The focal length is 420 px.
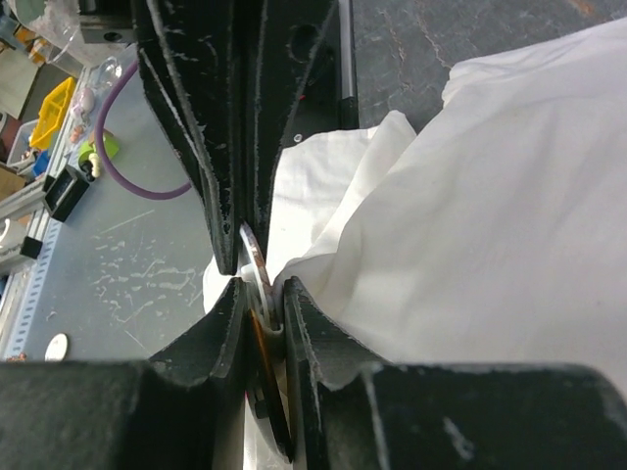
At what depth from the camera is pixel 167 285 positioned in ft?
1.332

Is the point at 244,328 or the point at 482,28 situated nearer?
the point at 244,328

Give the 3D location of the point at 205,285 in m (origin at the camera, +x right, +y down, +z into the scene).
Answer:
(-0.093, 0.043, 0.356)

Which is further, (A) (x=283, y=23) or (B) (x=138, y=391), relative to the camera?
(A) (x=283, y=23)

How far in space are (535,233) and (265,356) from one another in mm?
177

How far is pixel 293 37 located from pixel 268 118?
2.2 cm

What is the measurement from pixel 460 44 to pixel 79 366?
1.223 feet

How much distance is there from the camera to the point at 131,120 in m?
0.593

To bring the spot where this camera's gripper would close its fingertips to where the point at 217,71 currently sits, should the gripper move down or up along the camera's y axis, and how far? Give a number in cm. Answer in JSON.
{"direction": "up", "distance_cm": 5.8}

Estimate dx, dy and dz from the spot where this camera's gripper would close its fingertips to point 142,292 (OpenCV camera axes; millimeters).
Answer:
(-160, 42, 273)

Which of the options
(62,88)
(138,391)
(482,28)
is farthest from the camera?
(62,88)

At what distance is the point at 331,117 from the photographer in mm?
374

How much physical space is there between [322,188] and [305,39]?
208 mm

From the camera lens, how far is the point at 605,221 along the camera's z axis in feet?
0.709

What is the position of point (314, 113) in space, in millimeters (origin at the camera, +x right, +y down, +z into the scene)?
(1, -111, 386)

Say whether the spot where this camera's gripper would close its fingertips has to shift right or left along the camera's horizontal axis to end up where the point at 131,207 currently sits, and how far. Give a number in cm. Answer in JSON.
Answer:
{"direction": "left", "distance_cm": 20.6}

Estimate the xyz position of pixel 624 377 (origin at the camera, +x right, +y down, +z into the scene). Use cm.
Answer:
(13.3, 6.2, 19.5)

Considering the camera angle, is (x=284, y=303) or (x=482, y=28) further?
(x=482, y=28)

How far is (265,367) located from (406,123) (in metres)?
0.253

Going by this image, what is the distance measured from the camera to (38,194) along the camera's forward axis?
62.1cm

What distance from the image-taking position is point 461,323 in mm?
234

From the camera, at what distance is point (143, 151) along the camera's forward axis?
0.539 m

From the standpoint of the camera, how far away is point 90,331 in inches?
17.43

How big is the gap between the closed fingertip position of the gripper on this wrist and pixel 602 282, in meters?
0.161

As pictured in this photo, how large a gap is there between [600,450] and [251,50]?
102 millimetres

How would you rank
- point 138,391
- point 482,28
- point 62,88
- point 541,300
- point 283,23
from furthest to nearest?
point 62,88 > point 482,28 > point 541,300 > point 283,23 > point 138,391

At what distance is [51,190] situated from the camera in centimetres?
59.9
